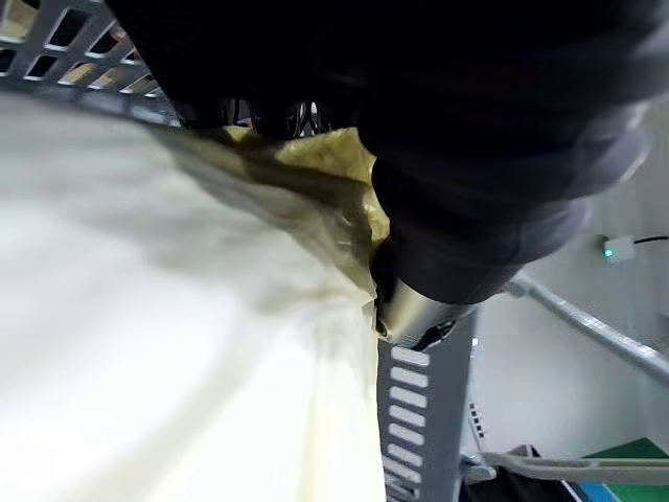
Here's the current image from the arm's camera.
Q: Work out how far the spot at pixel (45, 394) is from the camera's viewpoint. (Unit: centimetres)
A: I'd estimate 7.1 cm.
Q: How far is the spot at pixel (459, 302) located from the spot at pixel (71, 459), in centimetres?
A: Around 9.4 cm.
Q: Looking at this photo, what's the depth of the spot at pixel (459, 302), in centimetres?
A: 8.1 cm, roughly.
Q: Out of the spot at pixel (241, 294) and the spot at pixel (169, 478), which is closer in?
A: The spot at pixel (169, 478) is closer.
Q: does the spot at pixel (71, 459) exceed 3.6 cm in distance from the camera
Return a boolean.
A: true
